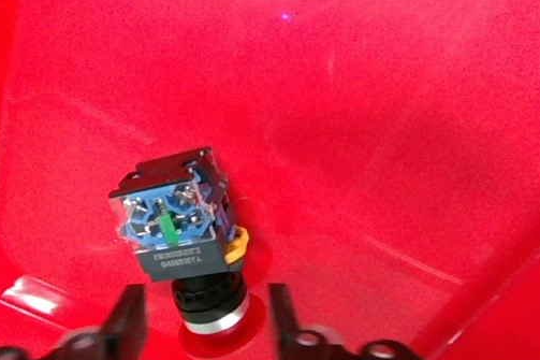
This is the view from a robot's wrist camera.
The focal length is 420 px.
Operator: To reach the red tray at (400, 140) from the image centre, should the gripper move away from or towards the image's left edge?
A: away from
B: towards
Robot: A: away from
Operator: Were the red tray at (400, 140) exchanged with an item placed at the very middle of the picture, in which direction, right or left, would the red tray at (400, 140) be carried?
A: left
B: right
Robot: A: left
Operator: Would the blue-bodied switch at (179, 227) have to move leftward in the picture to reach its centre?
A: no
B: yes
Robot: A: no
